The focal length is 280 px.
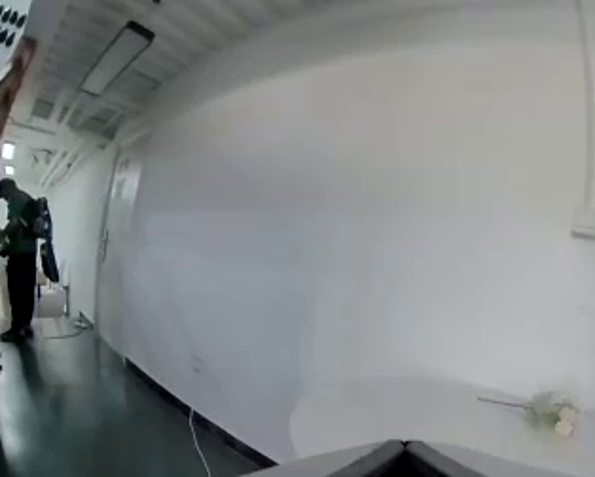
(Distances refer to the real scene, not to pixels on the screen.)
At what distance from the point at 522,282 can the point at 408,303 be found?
1.285 ft

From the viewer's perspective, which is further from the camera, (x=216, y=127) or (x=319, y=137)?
(x=216, y=127)

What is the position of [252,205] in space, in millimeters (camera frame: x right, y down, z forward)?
(-224, -166, 1523)

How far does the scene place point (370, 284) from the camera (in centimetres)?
102.0

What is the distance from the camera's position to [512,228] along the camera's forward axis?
730 millimetres

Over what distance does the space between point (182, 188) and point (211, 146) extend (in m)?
0.352

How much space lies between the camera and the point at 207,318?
1.649 meters

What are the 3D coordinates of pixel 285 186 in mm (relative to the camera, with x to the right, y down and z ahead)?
(-60, -241, 1397)

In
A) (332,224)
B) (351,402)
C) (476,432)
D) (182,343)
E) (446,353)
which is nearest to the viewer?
(476,432)

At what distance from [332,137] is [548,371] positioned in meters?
1.245

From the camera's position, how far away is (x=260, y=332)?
1355 millimetres

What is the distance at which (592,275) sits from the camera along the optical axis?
21.22 inches

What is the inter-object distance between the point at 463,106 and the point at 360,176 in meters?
0.472

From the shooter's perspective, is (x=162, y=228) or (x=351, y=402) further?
(x=162, y=228)

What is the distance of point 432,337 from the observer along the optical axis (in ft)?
2.719

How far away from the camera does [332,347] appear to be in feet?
3.547

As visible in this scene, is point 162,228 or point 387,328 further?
point 162,228

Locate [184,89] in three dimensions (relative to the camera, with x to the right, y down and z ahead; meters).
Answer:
(-0.974, -1.228, 2.423)

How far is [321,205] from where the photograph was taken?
123.6cm

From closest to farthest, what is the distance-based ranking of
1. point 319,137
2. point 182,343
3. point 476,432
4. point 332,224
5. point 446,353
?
point 476,432 → point 446,353 → point 332,224 → point 319,137 → point 182,343

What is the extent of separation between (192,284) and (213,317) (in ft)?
0.940

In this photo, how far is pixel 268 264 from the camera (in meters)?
1.383

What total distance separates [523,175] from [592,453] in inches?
33.25
